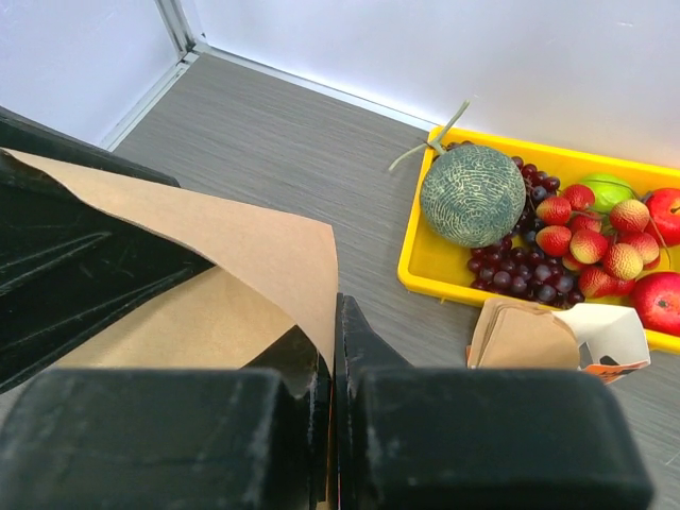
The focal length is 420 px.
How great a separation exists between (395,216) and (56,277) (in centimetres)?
51.7

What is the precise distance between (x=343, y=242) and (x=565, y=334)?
29.4 cm

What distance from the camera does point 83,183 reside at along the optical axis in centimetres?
9.9

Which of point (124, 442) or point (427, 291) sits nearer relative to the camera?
point (124, 442)

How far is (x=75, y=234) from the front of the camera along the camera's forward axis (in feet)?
0.365

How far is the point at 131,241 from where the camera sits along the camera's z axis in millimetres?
122

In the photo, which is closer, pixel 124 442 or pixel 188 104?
pixel 124 442

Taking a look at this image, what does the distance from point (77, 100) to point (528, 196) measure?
69.1 centimetres

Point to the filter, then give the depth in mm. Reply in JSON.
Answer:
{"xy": [244, 240], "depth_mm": 121}

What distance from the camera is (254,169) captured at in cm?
64.3

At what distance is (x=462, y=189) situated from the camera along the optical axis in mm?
449

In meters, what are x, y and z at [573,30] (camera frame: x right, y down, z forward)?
(0.266, -0.258, 0.473)

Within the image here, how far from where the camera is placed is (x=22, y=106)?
1.902ft

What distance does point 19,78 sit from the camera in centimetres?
56.1

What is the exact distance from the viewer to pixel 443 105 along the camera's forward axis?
25.45 inches

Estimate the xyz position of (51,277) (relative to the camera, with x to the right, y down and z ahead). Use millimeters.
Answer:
(-78, 6, 110)

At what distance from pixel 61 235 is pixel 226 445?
4.09 inches

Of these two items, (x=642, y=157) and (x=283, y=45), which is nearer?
(x=642, y=157)
